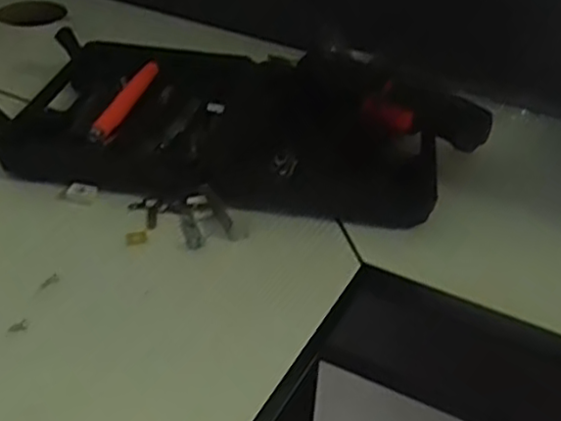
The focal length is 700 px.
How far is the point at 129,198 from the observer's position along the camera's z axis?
0.533 meters

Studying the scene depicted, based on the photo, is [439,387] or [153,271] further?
[439,387]

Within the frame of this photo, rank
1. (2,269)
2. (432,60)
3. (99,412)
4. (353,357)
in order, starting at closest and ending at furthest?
(99,412) < (2,269) < (353,357) < (432,60)

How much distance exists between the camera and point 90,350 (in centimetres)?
42.8

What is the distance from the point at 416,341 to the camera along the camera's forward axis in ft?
1.728

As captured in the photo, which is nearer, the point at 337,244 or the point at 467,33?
the point at 337,244

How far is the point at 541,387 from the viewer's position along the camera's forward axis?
1.607ft

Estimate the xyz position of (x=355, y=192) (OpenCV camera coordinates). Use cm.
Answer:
(6.1, -1.5, 56.5)

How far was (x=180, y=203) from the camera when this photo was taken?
1.722 feet

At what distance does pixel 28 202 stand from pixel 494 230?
0.364 metres

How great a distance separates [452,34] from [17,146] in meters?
0.435

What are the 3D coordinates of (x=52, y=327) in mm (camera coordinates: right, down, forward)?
(-139, 72, 430)

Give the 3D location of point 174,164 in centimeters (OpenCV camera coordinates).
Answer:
(-8.3, -3.6, 55.5)

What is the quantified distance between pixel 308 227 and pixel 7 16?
50.4 cm

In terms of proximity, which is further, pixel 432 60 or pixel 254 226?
pixel 432 60

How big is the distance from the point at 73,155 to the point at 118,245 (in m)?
0.108

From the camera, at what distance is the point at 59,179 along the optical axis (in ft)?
1.785

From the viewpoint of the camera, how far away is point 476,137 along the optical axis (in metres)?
0.537

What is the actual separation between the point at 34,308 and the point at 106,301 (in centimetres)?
4.3

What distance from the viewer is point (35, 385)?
1.332 feet

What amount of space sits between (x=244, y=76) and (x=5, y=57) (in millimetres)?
261

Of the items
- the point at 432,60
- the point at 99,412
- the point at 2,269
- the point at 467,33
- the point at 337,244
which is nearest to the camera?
the point at 99,412

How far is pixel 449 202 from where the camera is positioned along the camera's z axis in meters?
0.569
